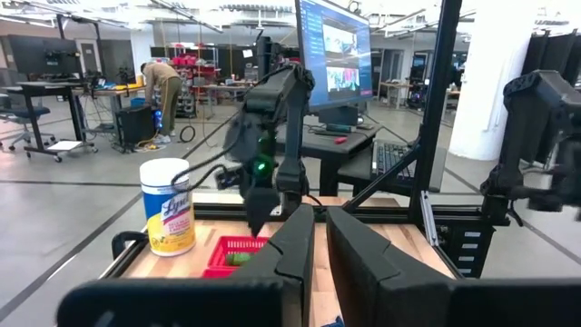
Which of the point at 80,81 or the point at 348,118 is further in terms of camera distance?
the point at 80,81

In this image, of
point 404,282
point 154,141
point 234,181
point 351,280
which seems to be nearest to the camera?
point 404,282

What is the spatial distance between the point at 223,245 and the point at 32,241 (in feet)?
7.308

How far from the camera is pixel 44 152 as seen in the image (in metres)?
3.489

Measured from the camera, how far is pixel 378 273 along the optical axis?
60 mm

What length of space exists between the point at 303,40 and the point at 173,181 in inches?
25.53

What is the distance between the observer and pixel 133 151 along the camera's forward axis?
3936 millimetres

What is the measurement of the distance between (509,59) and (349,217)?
424.3 centimetres

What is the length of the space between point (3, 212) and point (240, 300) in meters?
3.406

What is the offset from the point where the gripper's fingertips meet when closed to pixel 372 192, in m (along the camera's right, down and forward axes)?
(0.223, 0.056, 0.752)

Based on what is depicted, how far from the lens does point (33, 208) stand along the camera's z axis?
2477mm

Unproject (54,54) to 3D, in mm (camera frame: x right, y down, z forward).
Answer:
(-2683, -1267, 3275)

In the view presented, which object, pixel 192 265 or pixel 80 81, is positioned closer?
pixel 192 265

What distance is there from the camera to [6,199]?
102.91 inches

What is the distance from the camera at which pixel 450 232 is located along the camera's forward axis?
84.1 centimetres

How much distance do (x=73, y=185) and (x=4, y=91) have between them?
1.552m

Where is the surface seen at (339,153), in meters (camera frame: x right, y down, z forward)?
(0.168, -0.048, 1.054)

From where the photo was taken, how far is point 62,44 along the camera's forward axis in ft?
10.859

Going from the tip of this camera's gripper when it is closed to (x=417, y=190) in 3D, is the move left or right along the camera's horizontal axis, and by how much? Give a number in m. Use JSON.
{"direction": "right", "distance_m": 0.337}

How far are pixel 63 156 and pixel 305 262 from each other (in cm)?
459.9

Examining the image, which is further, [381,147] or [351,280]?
[381,147]

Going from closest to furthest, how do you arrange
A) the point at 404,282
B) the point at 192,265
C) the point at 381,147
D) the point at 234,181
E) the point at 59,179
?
the point at 404,282 → the point at 234,181 → the point at 192,265 → the point at 381,147 → the point at 59,179

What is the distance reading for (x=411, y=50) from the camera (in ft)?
15.542

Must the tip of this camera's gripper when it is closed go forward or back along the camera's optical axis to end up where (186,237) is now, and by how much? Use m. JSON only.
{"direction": "forward", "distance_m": 0.585}

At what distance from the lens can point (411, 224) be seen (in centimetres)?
84.0

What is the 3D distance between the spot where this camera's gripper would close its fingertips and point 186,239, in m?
0.661

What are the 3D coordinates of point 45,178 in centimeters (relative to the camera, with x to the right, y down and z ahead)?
(-259.0, 12.5, 304.5)
